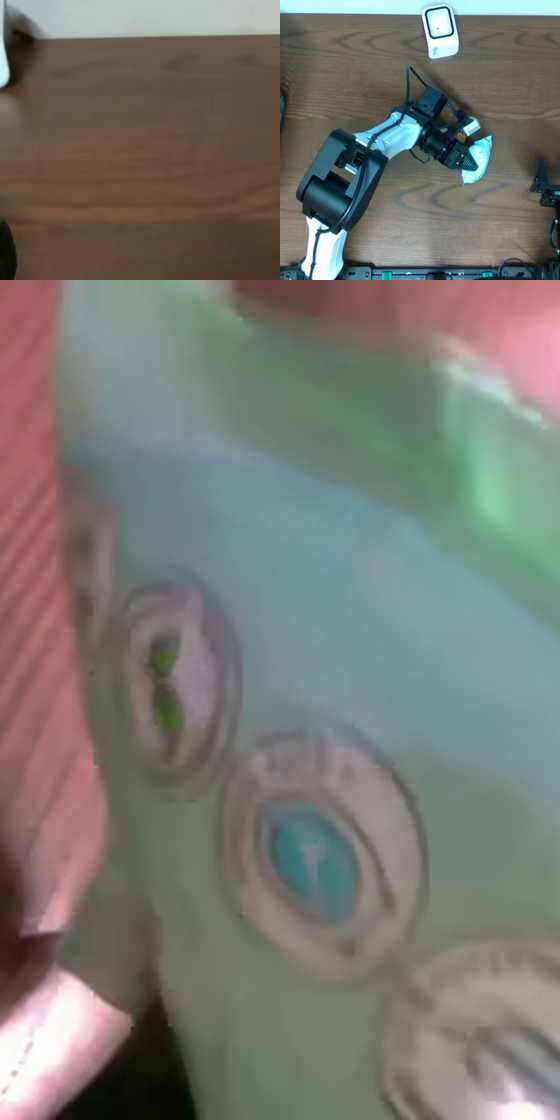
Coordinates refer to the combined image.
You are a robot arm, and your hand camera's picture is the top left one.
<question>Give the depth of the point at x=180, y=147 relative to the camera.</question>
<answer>0.397 meters.</answer>
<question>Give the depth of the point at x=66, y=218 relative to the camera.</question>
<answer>0.341 meters.</answer>
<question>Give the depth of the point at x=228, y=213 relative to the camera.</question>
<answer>0.324 meters.</answer>
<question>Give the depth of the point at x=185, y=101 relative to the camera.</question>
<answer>0.461 meters.</answer>
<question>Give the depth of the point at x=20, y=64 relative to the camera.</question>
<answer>0.564 meters.</answer>
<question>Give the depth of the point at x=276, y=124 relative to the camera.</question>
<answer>0.411 meters.</answer>
